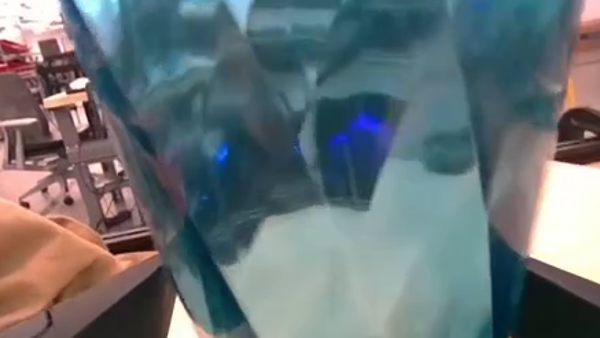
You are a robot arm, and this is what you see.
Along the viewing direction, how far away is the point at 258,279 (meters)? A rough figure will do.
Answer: 0.07 meters from the camera.
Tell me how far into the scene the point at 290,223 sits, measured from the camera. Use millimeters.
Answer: Maybe 68 millimeters.
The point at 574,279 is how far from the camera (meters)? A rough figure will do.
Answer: Estimated at 0.09 meters.
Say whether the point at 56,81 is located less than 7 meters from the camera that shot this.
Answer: Yes
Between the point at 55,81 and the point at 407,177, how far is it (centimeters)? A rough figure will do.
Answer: Best guess: 351 centimeters.
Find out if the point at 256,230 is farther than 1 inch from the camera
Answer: Yes
